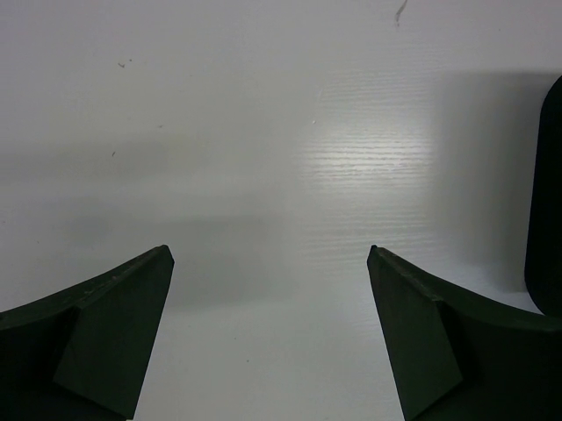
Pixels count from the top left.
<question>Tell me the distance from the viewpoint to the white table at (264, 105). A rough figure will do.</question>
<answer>It's about 10 inches away.</answer>
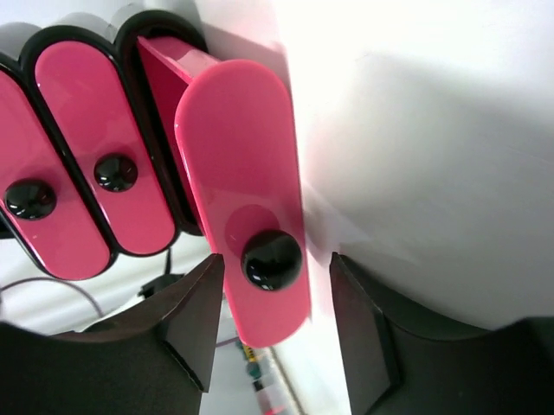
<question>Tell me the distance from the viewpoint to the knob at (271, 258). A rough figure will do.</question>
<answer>It's about 6 inches away.</answer>
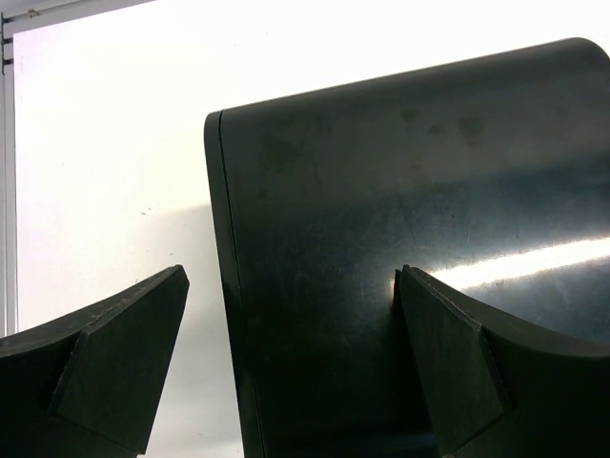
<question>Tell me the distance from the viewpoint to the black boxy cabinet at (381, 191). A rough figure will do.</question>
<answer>It's about 6 inches away.</answer>
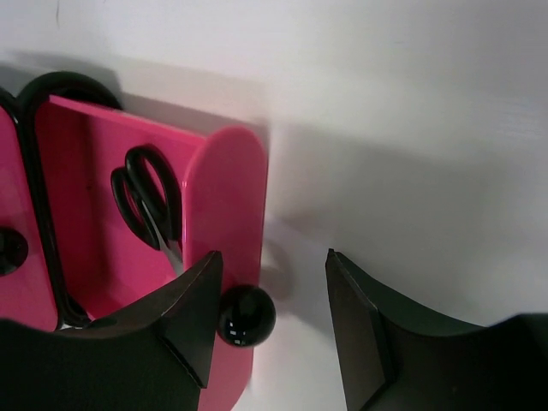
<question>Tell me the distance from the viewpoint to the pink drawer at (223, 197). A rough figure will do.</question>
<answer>It's about 6 inches away.</answer>
